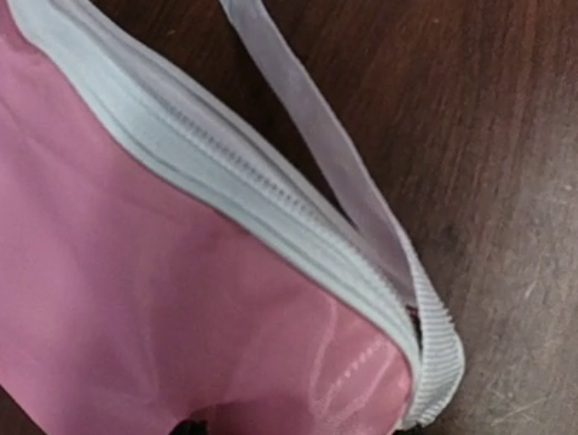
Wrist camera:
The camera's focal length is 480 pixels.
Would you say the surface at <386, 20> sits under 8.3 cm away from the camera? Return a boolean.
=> False
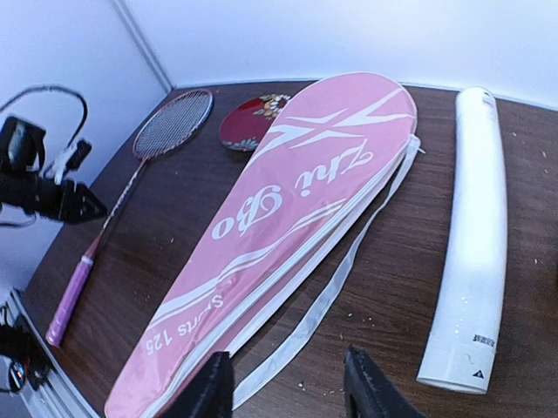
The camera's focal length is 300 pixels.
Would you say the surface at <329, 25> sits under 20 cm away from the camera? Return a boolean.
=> False
